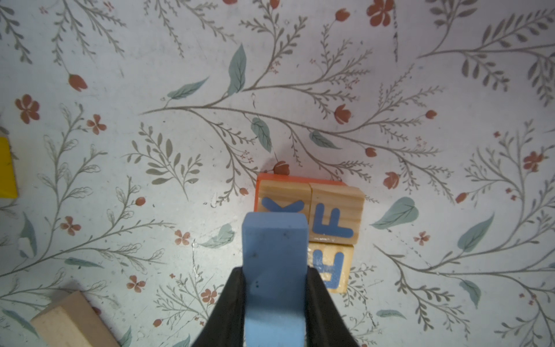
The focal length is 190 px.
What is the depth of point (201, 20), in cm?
12.0
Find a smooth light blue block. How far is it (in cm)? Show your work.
Location: (274, 232)
Edge pixels: (245, 279), (305, 279)
Size in the image = 305 - 245 = 60 px
Actual size ≈ 2.7 cm
Distance from the camera = focal length × actual size / size in the image = 190 × 2.7 / 60 = 8.6 cm
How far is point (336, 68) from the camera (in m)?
0.124
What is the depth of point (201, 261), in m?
0.149
